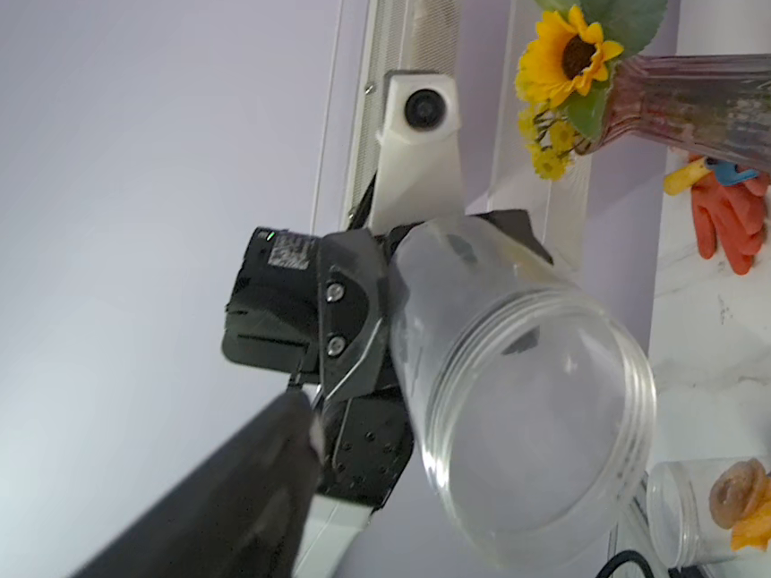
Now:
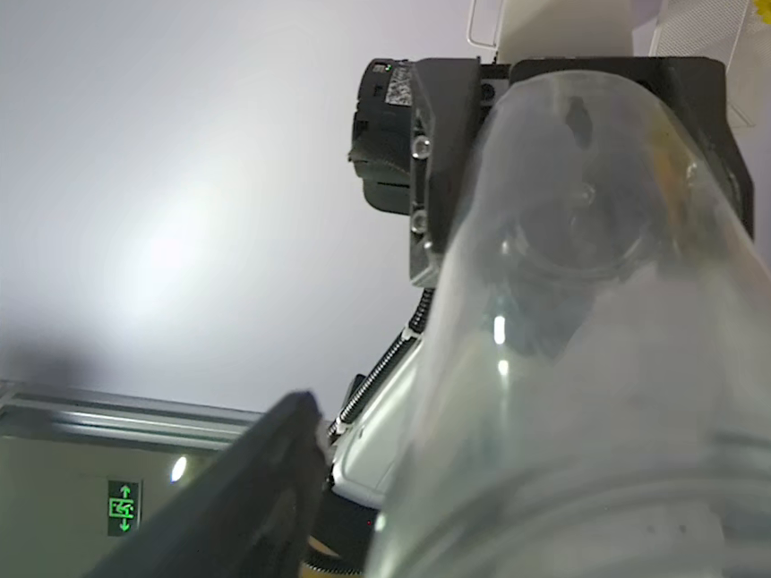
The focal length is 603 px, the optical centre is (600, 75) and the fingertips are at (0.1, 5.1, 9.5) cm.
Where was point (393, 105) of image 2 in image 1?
[275, 266]
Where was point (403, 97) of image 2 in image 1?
[284, 260]
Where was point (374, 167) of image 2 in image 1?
[251, 318]
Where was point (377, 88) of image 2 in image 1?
[261, 251]
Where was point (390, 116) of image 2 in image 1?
[271, 275]
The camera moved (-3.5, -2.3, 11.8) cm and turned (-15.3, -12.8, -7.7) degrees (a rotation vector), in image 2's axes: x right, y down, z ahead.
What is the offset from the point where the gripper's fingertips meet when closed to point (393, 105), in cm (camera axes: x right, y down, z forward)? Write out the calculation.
Match in image 1: (275, 266)
Lens distortion: small, but non-square pixels can throw off triangulation
Depth by eye ≈ 27.4 cm
Right of the camera ≈ -9.4 cm
Down from the camera ≈ 1.2 cm
Offset = (right, down, depth) - fingertips = (-9.4, 1.2, 27.4) - (0.1, 5.1, 9.5) = (-9.5, -3.9, 17.9) cm
Between the fingers? no
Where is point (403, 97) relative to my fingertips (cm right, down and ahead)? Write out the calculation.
Match in image 1: (284, 260)
Lens distortion: small, but non-square pixels can throw off triangulation
Depth by eye ≈ 27.5 cm
Right of the camera = (x - centre x) × depth / focal length = (403 - 600) × 27.5 / 603 = -9.0 cm
Down from the camera = (y - centre y) × depth / focal length = (97 - 75) × 27.5 / 603 = 1.0 cm
Offset = (right, down, depth) - fingertips = (-9.0, 1.0, 27.5) - (0.1, 5.1, 9.5) = (-9.1, -4.1, 18.0) cm
Between the fingers? no
